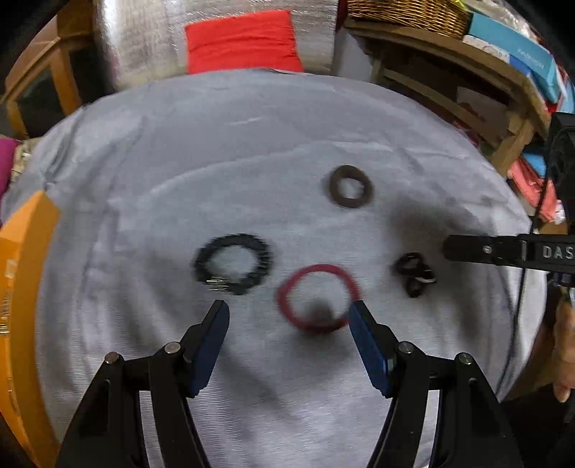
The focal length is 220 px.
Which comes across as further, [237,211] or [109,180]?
[109,180]

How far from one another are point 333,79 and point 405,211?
20.91 inches

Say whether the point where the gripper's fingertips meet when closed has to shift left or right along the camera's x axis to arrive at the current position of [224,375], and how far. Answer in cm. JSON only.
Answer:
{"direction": "left", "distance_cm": 4.0}

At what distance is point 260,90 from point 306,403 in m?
0.539

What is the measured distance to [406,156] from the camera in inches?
10.36

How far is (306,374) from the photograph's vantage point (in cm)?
12.2

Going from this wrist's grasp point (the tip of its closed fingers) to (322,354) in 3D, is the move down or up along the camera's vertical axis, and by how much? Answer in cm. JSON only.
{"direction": "down", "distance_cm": 3.4}

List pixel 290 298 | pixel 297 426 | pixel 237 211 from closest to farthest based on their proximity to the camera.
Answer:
pixel 297 426 < pixel 290 298 < pixel 237 211

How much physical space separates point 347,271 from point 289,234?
5.4 cm

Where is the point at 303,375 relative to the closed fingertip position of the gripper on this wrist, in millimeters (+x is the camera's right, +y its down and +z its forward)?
(10, 45, -9)

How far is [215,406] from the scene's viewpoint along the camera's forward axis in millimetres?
108

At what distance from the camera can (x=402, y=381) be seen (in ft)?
0.182

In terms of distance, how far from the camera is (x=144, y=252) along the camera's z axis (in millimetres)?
173

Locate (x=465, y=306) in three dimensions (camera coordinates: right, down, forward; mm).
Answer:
(155, 52, 140)

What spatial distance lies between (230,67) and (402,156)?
0.621m

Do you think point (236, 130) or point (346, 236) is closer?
point (346, 236)

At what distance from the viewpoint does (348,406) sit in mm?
109

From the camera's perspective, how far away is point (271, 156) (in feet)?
0.781

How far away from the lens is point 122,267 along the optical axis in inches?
6.45

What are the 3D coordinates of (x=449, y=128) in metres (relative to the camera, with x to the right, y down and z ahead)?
(0.416, -0.303, 0.391)

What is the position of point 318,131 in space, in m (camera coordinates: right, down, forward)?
(0.043, -0.159, 0.274)

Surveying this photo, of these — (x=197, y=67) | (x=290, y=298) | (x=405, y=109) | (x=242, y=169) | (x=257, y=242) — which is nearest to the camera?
(x=290, y=298)

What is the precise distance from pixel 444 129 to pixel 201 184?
525 mm

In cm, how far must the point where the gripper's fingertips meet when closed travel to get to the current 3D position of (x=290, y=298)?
1.8

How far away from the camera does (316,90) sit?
39.5cm

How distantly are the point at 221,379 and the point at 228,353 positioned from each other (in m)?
0.019

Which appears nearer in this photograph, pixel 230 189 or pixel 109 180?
pixel 230 189
